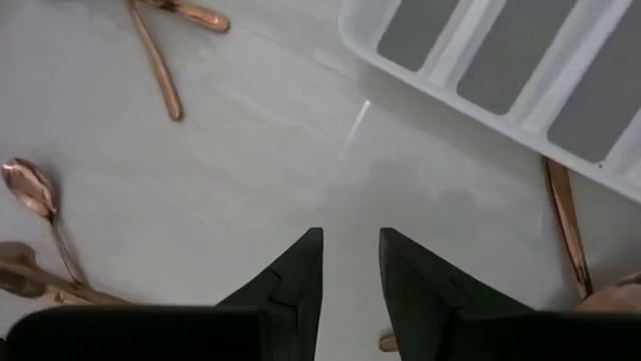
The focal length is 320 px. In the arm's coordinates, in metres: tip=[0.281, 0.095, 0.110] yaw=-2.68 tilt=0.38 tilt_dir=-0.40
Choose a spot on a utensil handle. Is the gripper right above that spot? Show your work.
Utensil handle: at (557, 175)
Spot straight below the gripper: (380, 197)
Offset right in the image ~ 0.106 m
Offset up in the image ~ 0.017 m
Image right, in the arm's axes = (cos(yaw), sin(yaw)) = (cos(-2.68), sin(-2.68)) = (-0.895, -0.445)
Image up, in the arm's axes = (-sin(yaw), cos(yaw)) = (0.445, -0.895)
Move = offset right * image right + offset up * image up = 0.106 * (-0.895, -0.445) + 0.017 * (0.445, -0.895) = (-0.087, -0.062) m
Goal = tip + move = (0.281, 0.095) + (-0.087, -0.062) = (0.194, 0.033) m
Distance to move = sqrt((-0.087)**2 + (-0.062)**2) = 0.107 m
Lined up (within 0.02 m)? 0.107 >= 0.02, so no
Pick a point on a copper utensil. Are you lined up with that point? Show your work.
Copper utensil: at (167, 88)
Spot straight below the gripper: (380, 197)
Offset right in the image ~ -0.166 m
Offset up in the image ~ 0.080 m
Image right, in the arm's axes = (cos(yaw), sin(yaw)) = (cos(-2.68), sin(-2.68)) = (-0.895, -0.445)
Image up, in the arm's axes = (-sin(yaw), cos(yaw)) = (0.445, -0.895)
Move = offset right * image right + offset up * image up = -0.166 * (-0.895, -0.445) + 0.080 * (0.445, -0.895) = (0.184, 0.002) m
Goal = tip + move = (0.281, 0.095) + (0.184, 0.002) = (0.465, 0.097) m
Distance to move = sqrt(0.184**2 + 0.002**2) = 0.184 m
Lined up (within 0.02 m)? 0.184 >= 0.02, so no
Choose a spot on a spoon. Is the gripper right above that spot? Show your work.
Spoon: at (30, 186)
Spot straight below the gripper: (380, 197)
Offset right in the image ~ -0.291 m
Offset up in the image ~ 0.002 m
Image right, in the arm's axes = (cos(yaw), sin(yaw)) = (cos(-2.68), sin(-2.68)) = (-0.895, -0.445)
Image up, in the arm's axes = (-sin(yaw), cos(yaw)) = (0.445, -0.895)
Move = offset right * image right + offset up * image up = -0.291 * (-0.895, -0.445) + 0.002 * (0.445, -0.895) = (0.261, 0.128) m
Goal = tip + move = (0.281, 0.095) + (0.261, 0.128) = (0.542, 0.223) m
Distance to move = sqrt(0.261**2 + 0.128**2) = 0.291 m
Lined up (within 0.02 m)? 0.291 >= 0.02, so no
